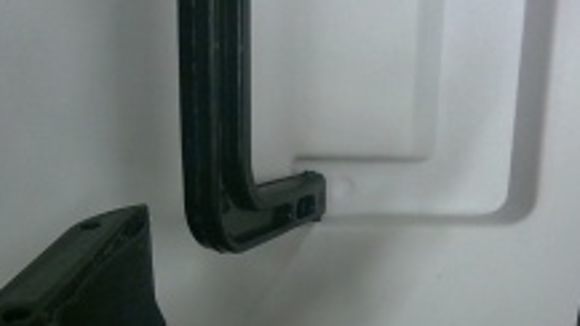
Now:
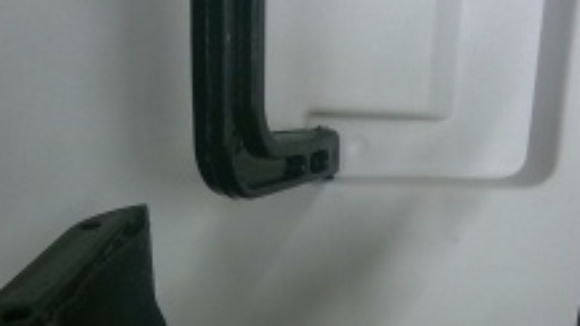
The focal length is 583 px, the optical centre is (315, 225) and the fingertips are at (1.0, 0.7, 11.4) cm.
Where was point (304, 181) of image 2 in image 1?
[291, 227]
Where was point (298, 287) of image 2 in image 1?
[289, 324]
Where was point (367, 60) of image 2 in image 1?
[351, 106]
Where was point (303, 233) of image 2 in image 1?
[293, 274]
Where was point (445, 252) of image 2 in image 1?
[431, 288]
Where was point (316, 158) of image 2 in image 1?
[303, 204]
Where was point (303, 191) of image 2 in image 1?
[291, 235]
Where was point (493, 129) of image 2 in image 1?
[474, 167]
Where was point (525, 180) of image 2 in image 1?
[507, 216]
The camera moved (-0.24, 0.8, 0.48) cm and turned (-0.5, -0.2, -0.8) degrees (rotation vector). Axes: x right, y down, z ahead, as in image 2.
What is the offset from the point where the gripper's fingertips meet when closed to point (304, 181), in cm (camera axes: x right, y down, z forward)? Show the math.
In image 1: (291, 227)
Lens distortion: small
With the camera's turn undone = (291, 227) rotated by (0.5, 0.2, 0.8) degrees = (293, 222)
Disparity in y = 222 - 181 = 41 px
Pixels from centre = 222 - 225 = -3 px
Depth = (focal length × move down - pixels from centre × move ahead) / disparity = (583 × 0.8 - (-3) × 0.48) / 41 = (466.4 - (-1.44)) / 41 = 467.84 / 41 = 11.4 cm
Right of the camera = (x - centre x) × depth / focal length = (304 - 315) × 11.4 / 583 = -0.2 cm
Down from the camera = (y - centre y) × depth / focal length = (181 - 225) × 11.4 / 583 = -0.9 cm
Offset = (right, down, depth) - fingertips = (-0.2, -0.9, 11.4) - (1.0, 0.7, 11.4) = (-1.2, -1.6, 0.0) cm
Between the fingers? maybe
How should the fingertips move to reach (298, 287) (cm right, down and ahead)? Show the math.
In image 1: (289, 324)
Lens distortion: small
With the camera's turn undone = (289, 324) rotated by (0.5, 0.2, 0.8) degrees = (290, 318)
Disparity in y = 318 - 287 = 31 px
Pixels from centre = 318 - 225 = 93 px
Depth = (focal length × move down - pixels from centre × move ahead) / disparity = (583 × 0.8 - 93 × 0.48) / 31 = (466.4 - 44.64) / 31 = 421.76 / 31 = 13.6 cm
Right of the camera = (x - centre x) × depth / focal length = (298 - 315) × 13.6 / 583 = -0.4 cm
Down from the camera = (y - centre y) × depth / focal length = (287 - 225) × 13.6 / 583 = 1.4 cm
Offset = (right, down, depth) - fingertips = (-0.4, 1.4, 13.6) - (1.0, 0.7, 11.4) = (-1.4, 0.7, 2.2) cm
Between the fingers? no
